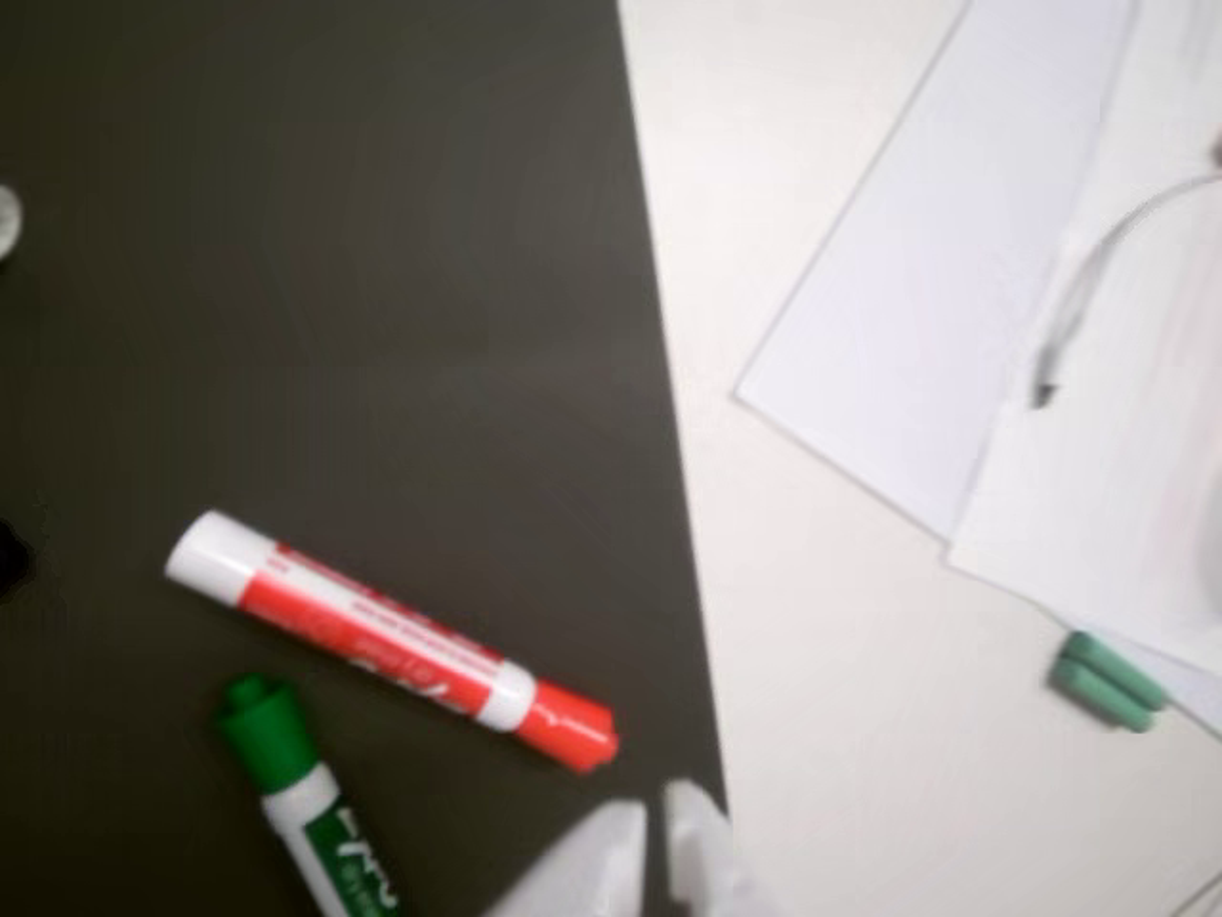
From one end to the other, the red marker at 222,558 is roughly 5.0 inches.
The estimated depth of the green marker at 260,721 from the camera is 6.7 inches.
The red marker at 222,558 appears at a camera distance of 6.4 inches.
